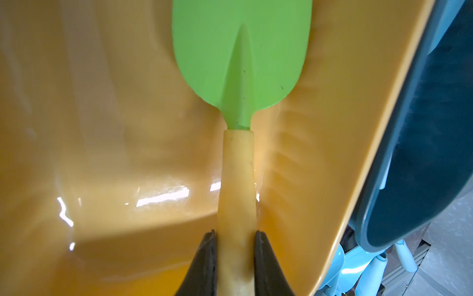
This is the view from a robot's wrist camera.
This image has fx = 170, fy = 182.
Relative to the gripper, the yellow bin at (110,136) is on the left.
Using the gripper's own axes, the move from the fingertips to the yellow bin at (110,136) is 6.9 centimetres to the left, 5.2 centimetres up and 2.2 centimetres forward.
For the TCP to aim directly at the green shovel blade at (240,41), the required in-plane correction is 0.2 centimetres to the right and 9.5 centimetres up.
